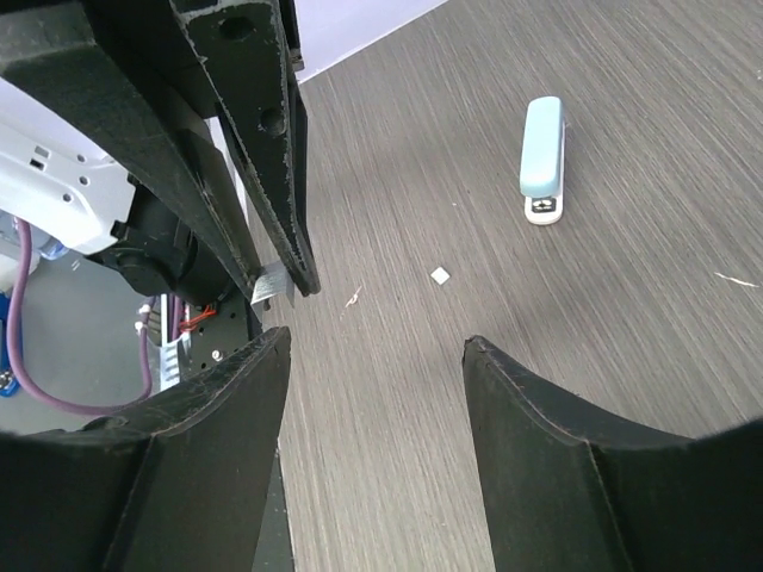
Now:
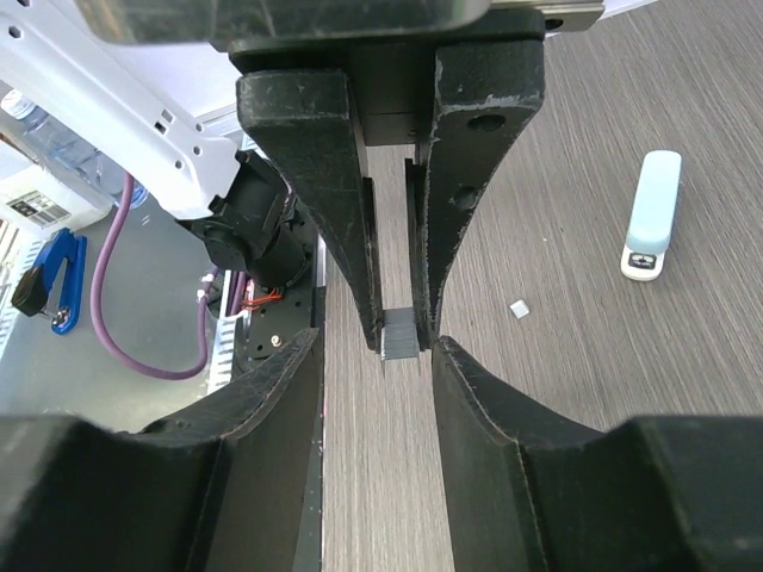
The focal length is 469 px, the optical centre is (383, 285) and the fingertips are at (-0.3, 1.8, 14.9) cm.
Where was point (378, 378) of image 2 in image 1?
[320, 370]
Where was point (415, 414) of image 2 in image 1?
[359, 396]
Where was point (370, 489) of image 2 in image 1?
[328, 478]
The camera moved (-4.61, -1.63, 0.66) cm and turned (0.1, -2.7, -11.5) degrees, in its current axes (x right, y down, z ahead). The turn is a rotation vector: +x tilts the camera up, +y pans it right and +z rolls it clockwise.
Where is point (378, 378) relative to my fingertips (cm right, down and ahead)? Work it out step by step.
Match in image 1: (320, 370)
Lens distortion: small
Corrected for the turn = (320, 370) rotated by (-0.1, 2.7, 11.5) degrees = (327, 358)
Disparity in x = 327 - 378 = -51 px
Pixels from centre = 327 - 383 = -56 px
Depth = (focal length * move right - pixels from centre * move ahead) / disparity = (469 * (-4.61) - (-56) * 0.66) / (-51) = (-2162.09 - (-36.96)) / (-51) = -2125.13 / (-51) = 41.7 cm
Right of the camera = (x - centre x) * depth / focal length = (378 - 383) * 41.7 / 469 = -0.4 cm
Down from the camera = (y - centre y) * depth / focal length = (378 - 285) * 41.7 / 469 = 8.3 cm
From the fingertips = (right, down, depth) - fingertips = (-0.4, 8.3, 41.7) - (-0.3, 1.8, 14.9) = (-0.1, 6.5, 26.8) cm
Between the fingers? no
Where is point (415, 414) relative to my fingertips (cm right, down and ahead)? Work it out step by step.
Match in image 1: (359, 396)
Lens distortion: small
Corrected for the turn = (359, 396) rotated by (-0.1, 2.7, 11.5) degrees = (359, 392)
Disparity in x = 359 - 415 = -56 px
Pixels from centre = 359 - 383 = -24 px
Depth = (focal length * move right - pixels from centre * move ahead) / disparity = (469 * (-4.61) - (-24) * 0.66) / (-56) = (-2162.09 - (-15.84)) / (-56) = -2146.25 / (-56) = 38.3 cm
Right of the camera = (x - centre x) * depth / focal length = (415 - 383) * 38.3 / 469 = 2.6 cm
Down from the camera = (y - centre y) * depth / focal length = (414 - 285) * 38.3 / 469 = 10.5 cm
From the fingertips = (right, down, depth) - fingertips = (2.6, 10.5, 38.3) - (-0.3, 1.8, 14.9) = (2.9, 8.7, 23.4) cm
Between the fingers? no
